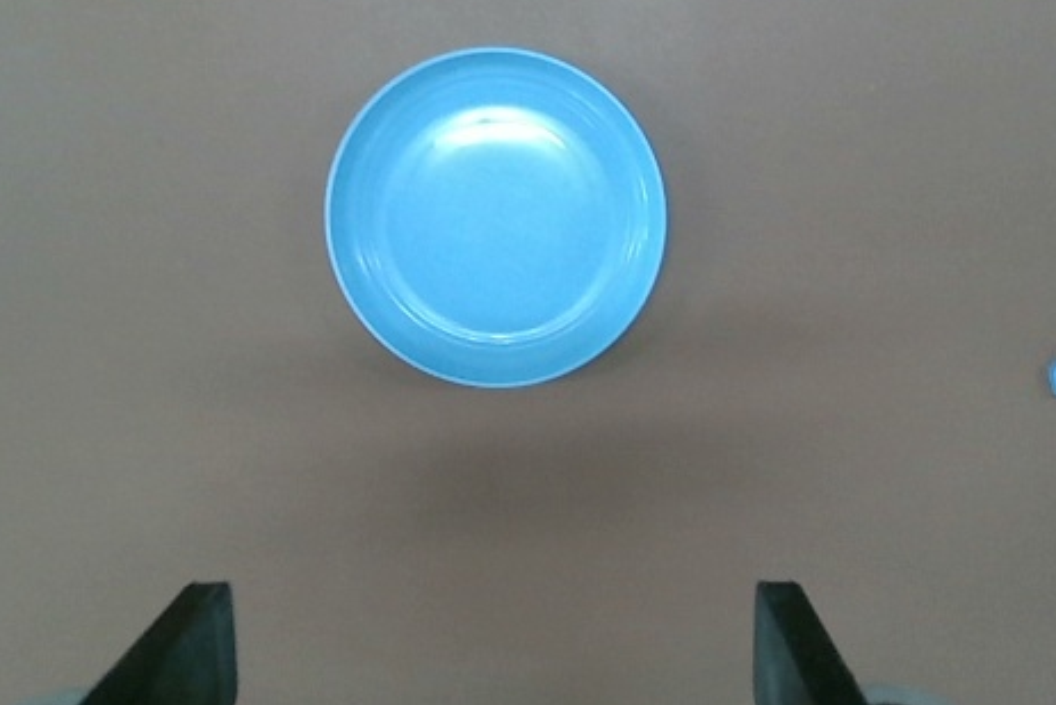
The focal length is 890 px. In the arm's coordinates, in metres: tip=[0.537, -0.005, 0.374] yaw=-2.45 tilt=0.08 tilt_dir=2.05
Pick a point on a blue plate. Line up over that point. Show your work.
Blue plate: pixel (496, 199)
Where the gripper would land: (545, 268)
Error right in the image ≈ -0.029 m
Error up in the image ≈ 0.041 m
Image right, in the arm's axes = (cos(yaw), sin(yaw)) = (cos(-2.45), sin(-2.45)) = (-0.770, -0.638)
Image up, in the arm's axes = (-sin(yaw), cos(yaw)) = (0.638, -0.770)
Move = error right × image right + error up × image up = -0.029 × (-0.770, -0.638) + 0.041 × (0.638, -0.770) = (0.048, -0.013) m
New position = tip + move = (0.537, -0.005) + (0.048, -0.013) = (0.585, -0.018) m
Distance to move = √(0.048² + (-0.013)²) = 0.050 m
Lined up already (within 0.02 m)? 0.050 ≥ 0.02, so no
